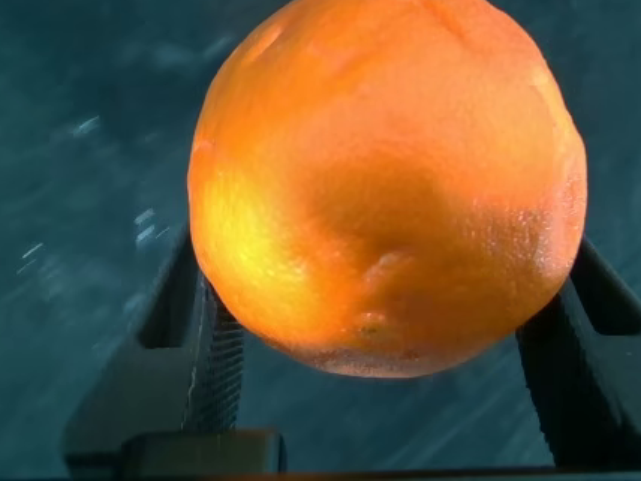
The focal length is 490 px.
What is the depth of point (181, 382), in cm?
6.9
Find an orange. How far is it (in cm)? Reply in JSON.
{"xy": [388, 170], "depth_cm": 5.6}
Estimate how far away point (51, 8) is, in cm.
12.0
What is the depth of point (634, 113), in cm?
23.8
